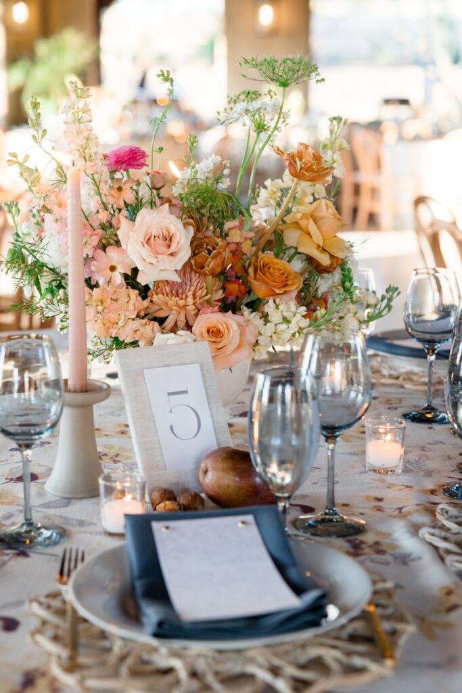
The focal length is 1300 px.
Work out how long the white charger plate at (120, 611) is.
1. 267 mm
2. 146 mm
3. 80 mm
1
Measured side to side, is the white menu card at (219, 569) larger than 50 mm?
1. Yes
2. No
1
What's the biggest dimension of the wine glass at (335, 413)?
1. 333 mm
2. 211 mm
2
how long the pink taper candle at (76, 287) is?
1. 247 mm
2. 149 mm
1
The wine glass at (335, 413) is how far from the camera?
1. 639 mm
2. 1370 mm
2
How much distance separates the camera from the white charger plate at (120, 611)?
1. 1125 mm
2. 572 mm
1
